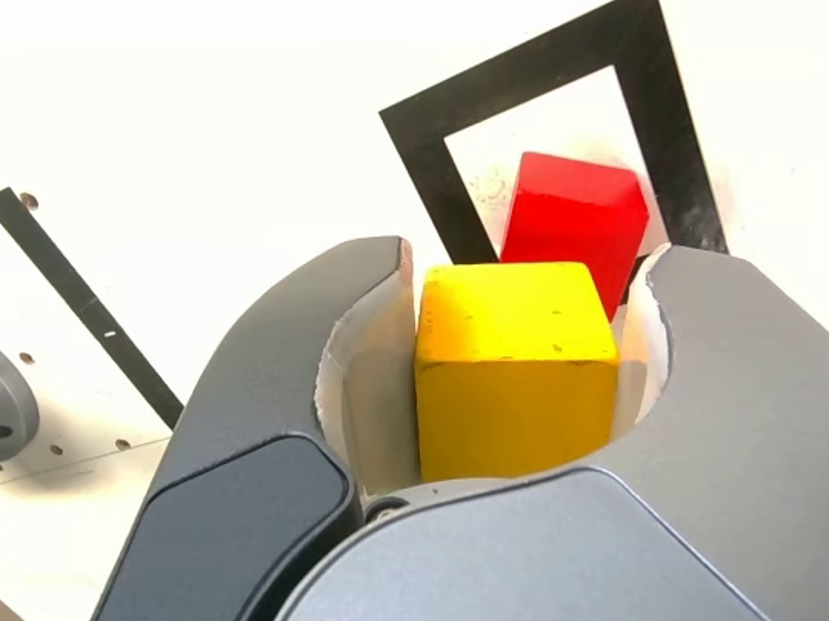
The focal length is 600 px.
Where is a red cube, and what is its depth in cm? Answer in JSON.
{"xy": [575, 212], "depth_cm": 18.0}
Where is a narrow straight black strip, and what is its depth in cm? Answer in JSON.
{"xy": [5, 205], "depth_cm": 27.3}
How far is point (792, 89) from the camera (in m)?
0.19
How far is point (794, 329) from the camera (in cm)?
7.7
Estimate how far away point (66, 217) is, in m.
0.27
